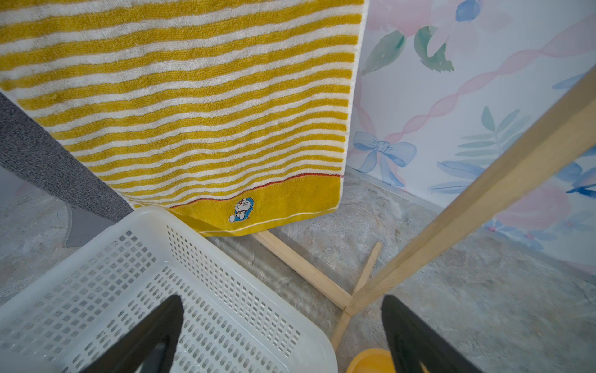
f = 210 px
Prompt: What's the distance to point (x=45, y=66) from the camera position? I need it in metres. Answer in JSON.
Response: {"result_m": 0.171}

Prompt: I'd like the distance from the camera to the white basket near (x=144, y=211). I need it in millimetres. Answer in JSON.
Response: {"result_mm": 326}

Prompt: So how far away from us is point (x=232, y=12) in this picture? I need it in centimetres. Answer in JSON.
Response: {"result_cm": 18.3}

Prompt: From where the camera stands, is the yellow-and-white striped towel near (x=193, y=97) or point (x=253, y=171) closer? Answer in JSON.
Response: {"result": "yellow-and-white striped towel near (x=193, y=97)"}

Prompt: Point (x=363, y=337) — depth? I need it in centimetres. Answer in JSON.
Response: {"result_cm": 33.2}

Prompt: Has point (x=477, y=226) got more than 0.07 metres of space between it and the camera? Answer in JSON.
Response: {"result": true}

